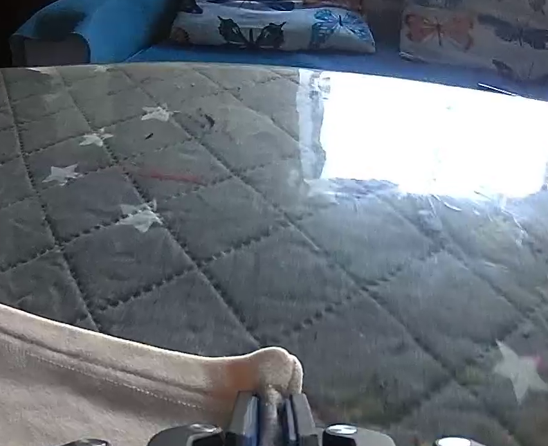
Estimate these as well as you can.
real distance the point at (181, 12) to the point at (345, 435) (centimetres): 159.4
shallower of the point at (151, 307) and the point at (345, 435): point at (345, 435)
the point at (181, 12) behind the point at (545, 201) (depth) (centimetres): 121.2
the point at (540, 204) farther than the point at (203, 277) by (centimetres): 5.0
